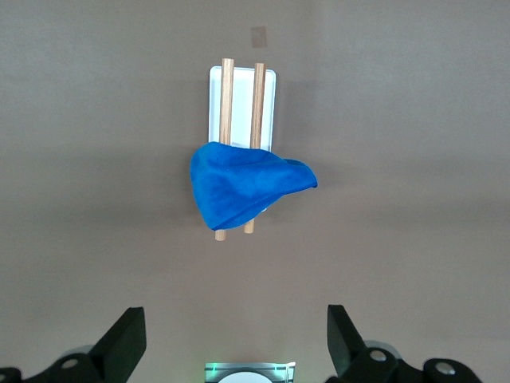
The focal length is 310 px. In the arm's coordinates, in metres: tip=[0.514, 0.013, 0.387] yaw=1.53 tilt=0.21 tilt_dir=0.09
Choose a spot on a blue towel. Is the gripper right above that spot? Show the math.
Blue towel: pixel (236, 181)
Going straight down, the gripper lands at: (243, 184)
Offset right in the picture ≈ -0.009 m
Offset up in the picture ≈ 0.006 m
Picture right, in the arm's axes = (cos(yaw), sin(yaw)) = (cos(1.53), sin(1.53)) = (0.041, 0.999)
Picture up, in the arm's axes = (-sin(yaw), cos(yaw)) = (-0.999, 0.041)
Move = offset right × picture right + offset up × picture up = -0.009 × (0.041, 0.999) + 0.006 × (-0.999, 0.041) = (-0.006, -0.009) m
New position = tip + move = (0.514, 0.013) + (-0.006, -0.009) = (0.508, 0.004) m
Distance to move = √((-0.006)² + (-0.009)²) = 0.011 m
Lined up (within 0.02 m)? 0.011 < 0.02, so yes
